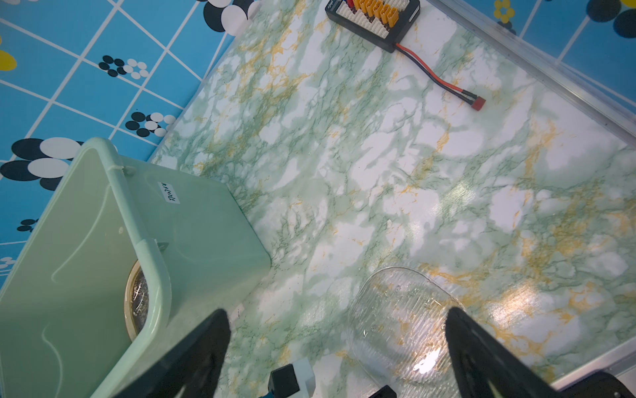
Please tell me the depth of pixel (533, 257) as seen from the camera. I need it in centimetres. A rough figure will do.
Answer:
25
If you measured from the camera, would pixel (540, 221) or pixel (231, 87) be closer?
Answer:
pixel (540, 221)
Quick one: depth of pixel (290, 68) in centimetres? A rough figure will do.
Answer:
41
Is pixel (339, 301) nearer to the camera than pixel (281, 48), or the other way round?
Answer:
pixel (339, 301)
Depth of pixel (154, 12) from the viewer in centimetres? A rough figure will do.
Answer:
41
